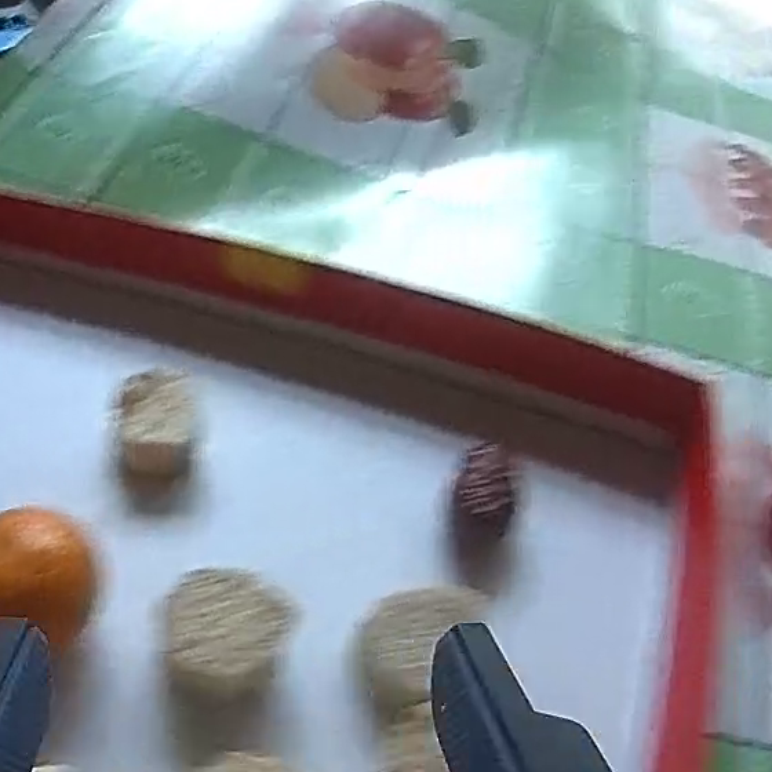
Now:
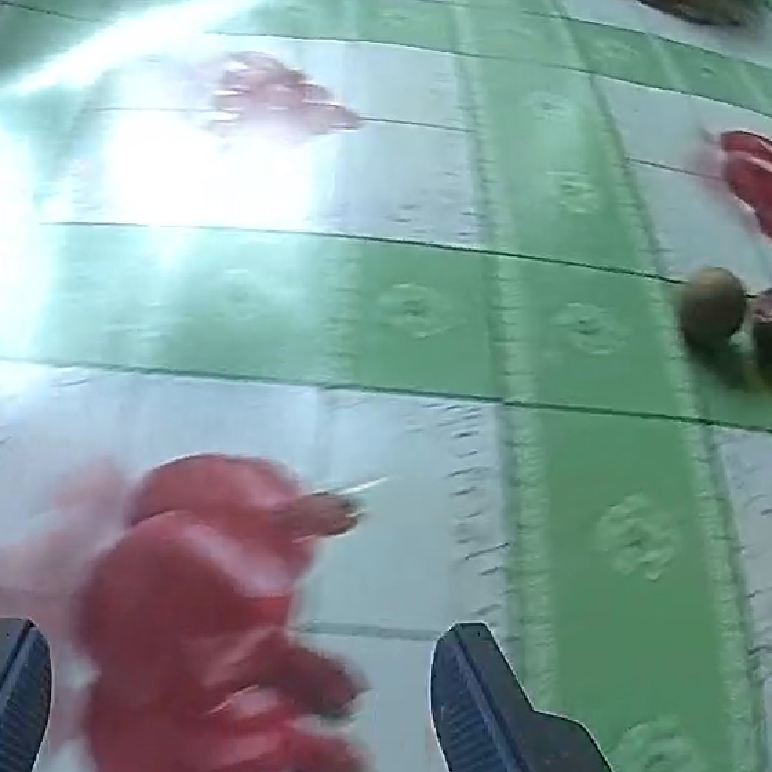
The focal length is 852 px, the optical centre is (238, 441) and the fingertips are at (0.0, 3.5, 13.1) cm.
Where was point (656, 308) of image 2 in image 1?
out of view
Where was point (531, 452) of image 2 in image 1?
out of view
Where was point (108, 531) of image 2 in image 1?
[769, 482]
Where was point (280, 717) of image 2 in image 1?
out of view
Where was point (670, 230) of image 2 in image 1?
out of view
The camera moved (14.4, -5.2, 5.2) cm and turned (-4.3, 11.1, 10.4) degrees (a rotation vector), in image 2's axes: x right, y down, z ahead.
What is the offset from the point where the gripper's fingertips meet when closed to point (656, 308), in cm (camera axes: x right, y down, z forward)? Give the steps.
In image 1: out of view, so can't triangulate
Depth ≈ 24.2 cm
Right of the camera ≈ 13.1 cm
Down from the camera ≈ -4.2 cm
From the fingertips = (right, down, depth) - fingertips = (13.1, -4.2, 24.2) - (0.0, 3.5, 13.1) = (13.1, -7.7, 11.1) cm
Between the fingers? no
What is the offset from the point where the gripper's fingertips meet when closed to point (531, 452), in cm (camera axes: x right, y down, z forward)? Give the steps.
In image 1: out of view, so can't triangulate
Depth ≈ 20.9 cm
Right of the camera ≈ 7.5 cm
Down from the camera ≈ 0.3 cm
From the fingertips = (right, down, depth) - fingertips = (7.5, 0.3, 20.9) - (0.0, 3.5, 13.1) = (7.5, -3.2, 7.8) cm
Between the fingers? no
